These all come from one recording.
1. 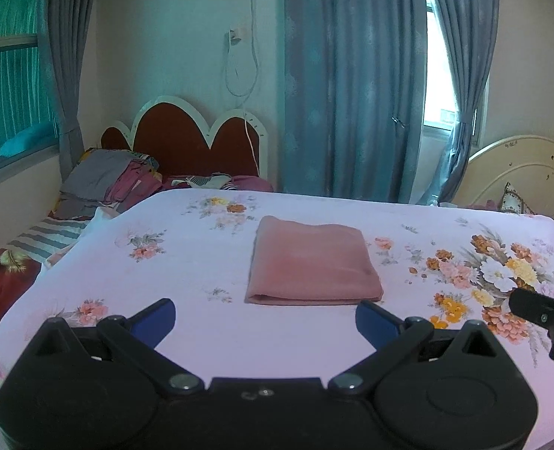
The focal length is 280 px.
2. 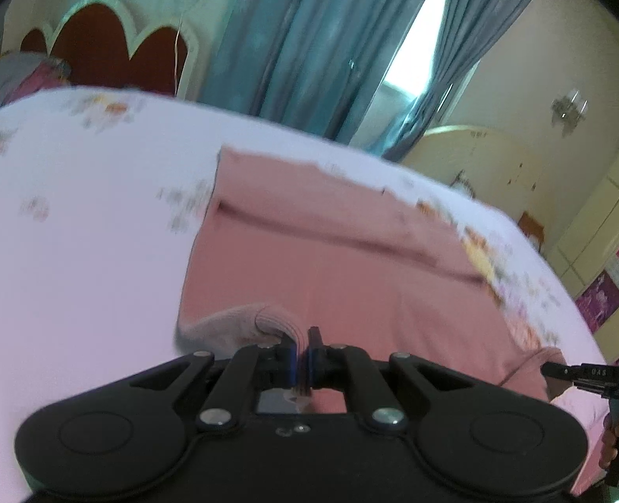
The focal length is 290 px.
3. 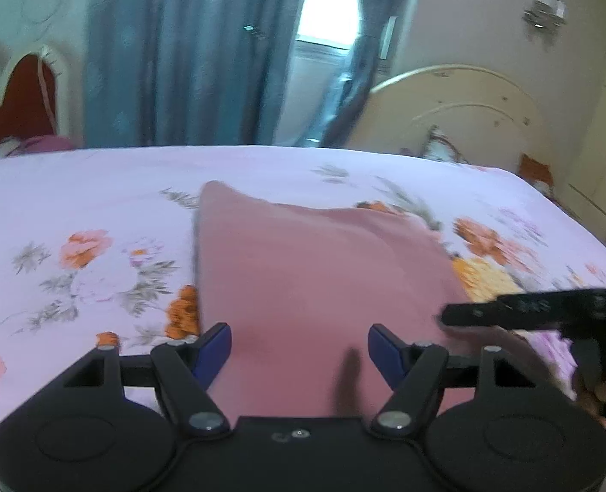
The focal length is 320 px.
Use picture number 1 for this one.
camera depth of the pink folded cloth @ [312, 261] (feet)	1.8
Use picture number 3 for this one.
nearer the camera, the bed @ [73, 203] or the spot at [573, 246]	bed @ [73, 203]
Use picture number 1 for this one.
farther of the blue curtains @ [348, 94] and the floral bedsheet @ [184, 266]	blue curtains
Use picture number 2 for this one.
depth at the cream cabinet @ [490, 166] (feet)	5.4
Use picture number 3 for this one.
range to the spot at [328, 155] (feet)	1.8
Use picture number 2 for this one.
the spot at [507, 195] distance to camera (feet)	5.8
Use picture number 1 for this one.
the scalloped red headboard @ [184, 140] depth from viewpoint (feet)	5.8
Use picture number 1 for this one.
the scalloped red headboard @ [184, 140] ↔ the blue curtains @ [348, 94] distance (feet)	3.6
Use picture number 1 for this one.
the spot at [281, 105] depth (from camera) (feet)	5.3
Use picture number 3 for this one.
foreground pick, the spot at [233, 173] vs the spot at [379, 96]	spot at [233, 173]
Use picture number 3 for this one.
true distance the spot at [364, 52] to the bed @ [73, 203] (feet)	4.0
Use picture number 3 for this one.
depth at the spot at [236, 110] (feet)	3.9
